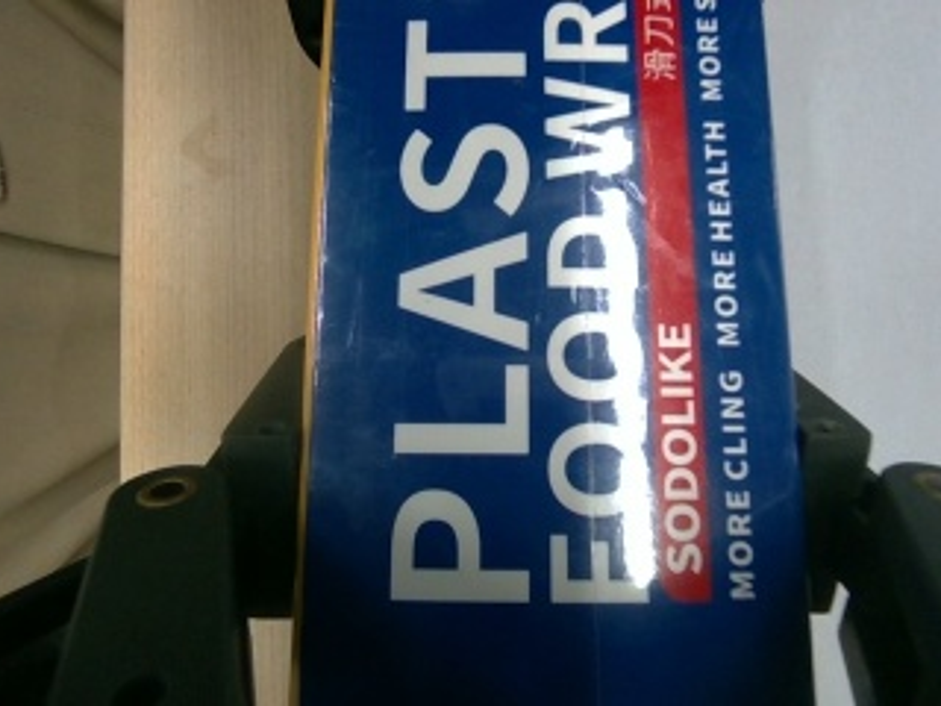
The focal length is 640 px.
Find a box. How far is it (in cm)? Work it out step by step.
Location: (554, 501)
Endpoints: (310, 353), (786, 353)
Apparent span = 786 − 310 = 476 px
Actual span ≈ 5.5 cm
Depth = focal length × actual span ÷ apparent span = 640 × 5.5 ÷ 476 = 7.4 cm
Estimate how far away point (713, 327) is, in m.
0.073
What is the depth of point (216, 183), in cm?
18.8
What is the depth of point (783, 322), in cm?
7.4
